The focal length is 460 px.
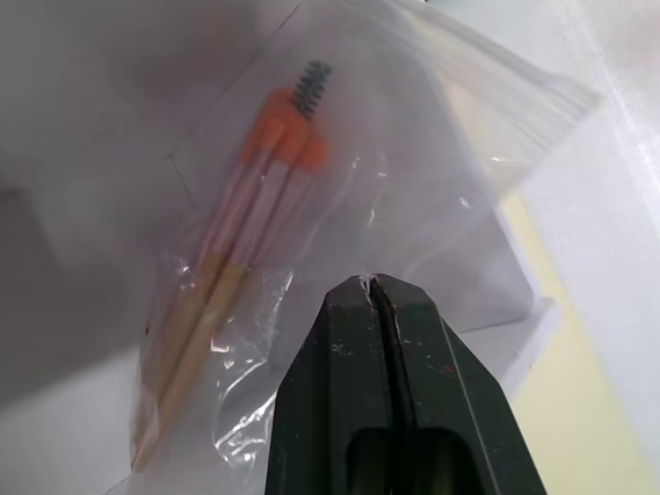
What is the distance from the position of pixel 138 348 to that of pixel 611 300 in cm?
53.6

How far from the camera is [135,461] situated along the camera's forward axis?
0.131 meters

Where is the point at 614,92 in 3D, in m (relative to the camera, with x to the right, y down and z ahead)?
(0.285, -0.156, 0.452)

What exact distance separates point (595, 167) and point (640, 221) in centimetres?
7.3

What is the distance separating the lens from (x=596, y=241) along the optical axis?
1.650ft

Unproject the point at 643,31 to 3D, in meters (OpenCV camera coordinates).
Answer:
(0.296, -0.204, 0.426)

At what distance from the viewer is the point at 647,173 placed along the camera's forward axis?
0.456 m

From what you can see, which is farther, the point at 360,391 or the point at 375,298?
the point at 375,298

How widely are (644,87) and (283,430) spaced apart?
1.712ft

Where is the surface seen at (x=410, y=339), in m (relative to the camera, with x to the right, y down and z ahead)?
(0.012, 0.014, 0.067)

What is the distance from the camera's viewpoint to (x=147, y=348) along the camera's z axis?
0.436 feet

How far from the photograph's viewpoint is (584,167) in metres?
0.486

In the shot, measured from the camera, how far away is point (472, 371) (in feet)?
0.218

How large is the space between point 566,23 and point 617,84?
0.262ft

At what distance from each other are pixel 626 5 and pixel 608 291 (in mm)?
294

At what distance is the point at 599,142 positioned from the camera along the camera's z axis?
471 millimetres

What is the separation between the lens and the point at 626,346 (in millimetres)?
518

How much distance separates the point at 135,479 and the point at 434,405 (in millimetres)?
110

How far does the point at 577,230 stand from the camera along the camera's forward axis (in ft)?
1.678
